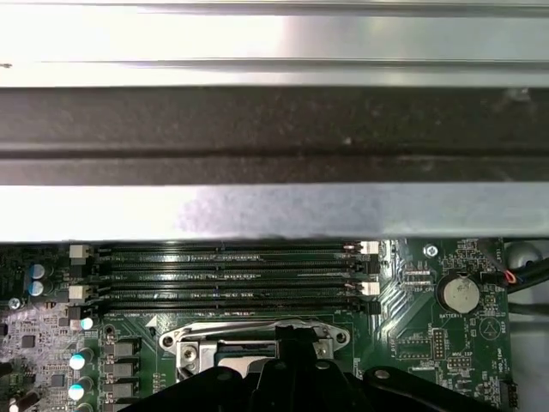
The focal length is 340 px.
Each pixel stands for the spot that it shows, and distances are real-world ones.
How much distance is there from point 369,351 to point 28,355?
0.184 meters

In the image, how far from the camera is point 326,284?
185 mm

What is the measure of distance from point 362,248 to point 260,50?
14.5cm

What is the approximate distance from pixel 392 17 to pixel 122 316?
251 millimetres

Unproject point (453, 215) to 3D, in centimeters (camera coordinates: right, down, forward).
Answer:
(2.2, 0.1, 4.2)

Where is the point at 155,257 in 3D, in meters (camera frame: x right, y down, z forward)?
(-0.065, 0.026, 0.185)

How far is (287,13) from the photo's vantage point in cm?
22.4

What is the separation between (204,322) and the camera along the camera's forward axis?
0.184 metres

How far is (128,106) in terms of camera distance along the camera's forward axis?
0.130ft

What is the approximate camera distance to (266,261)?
0.186 metres

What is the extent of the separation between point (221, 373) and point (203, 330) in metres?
0.078

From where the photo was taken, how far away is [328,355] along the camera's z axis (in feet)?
0.592

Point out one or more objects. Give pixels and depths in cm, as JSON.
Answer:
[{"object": "cover", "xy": [207, 354], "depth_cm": 17.6}]

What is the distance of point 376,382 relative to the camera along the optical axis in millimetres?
105

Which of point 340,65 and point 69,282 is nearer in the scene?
point 69,282

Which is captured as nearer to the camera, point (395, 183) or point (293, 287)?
point (395, 183)

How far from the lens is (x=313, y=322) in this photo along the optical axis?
7.09 inches

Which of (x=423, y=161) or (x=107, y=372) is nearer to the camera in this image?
(x=423, y=161)
